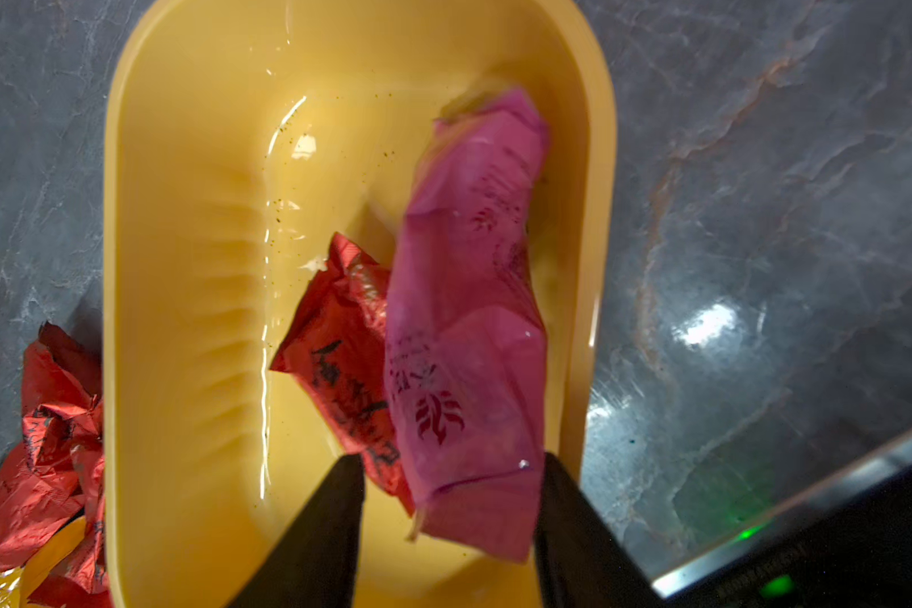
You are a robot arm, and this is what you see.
To grasp the shallow mustard-yellow plastic storage box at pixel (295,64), the jaws have to slide left.
Getting the TCP in line with the red tea bag at pixel (332,346) takes 4.0 centimeters to the left and 0.2 centimeters up.
Along the camera's viewing axis, the red tea bag at pixel (332,346) is 13.6 centimeters out.
